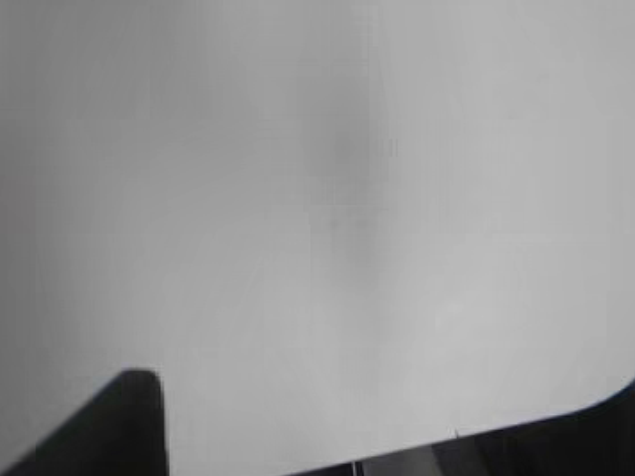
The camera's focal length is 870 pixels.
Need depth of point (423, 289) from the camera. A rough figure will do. 25cm
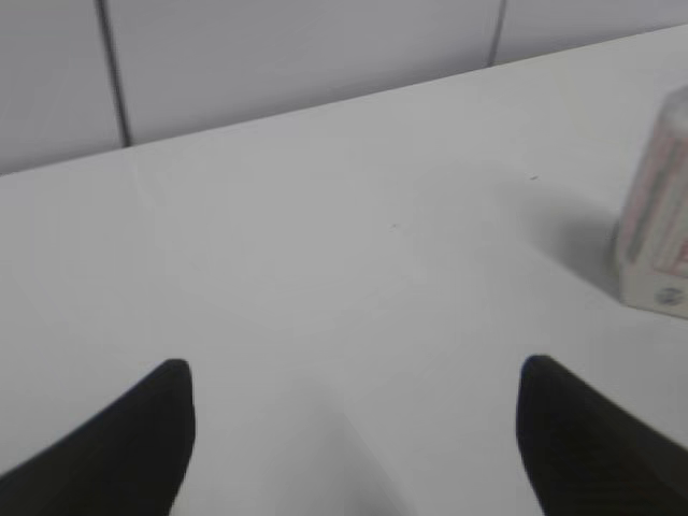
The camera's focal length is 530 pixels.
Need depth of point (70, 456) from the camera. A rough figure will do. 8cm
